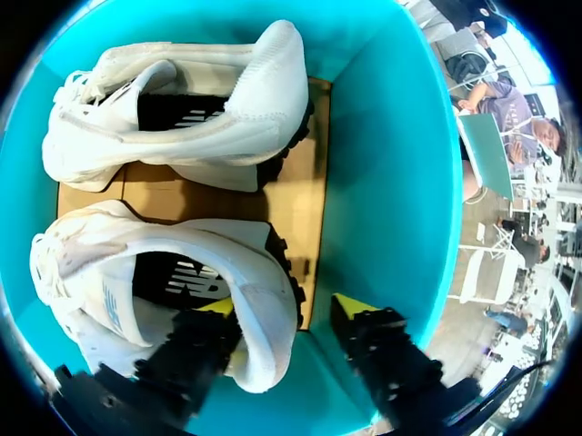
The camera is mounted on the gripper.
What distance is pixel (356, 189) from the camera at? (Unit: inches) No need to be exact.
Roughly 5in
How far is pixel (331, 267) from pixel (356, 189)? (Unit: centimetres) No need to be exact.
Roughly 7cm
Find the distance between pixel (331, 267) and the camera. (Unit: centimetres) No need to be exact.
Roughly 16cm
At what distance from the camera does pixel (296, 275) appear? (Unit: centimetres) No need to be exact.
Roughly 18cm
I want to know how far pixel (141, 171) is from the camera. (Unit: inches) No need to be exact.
Roughly 6in
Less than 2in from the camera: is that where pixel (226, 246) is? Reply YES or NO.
NO
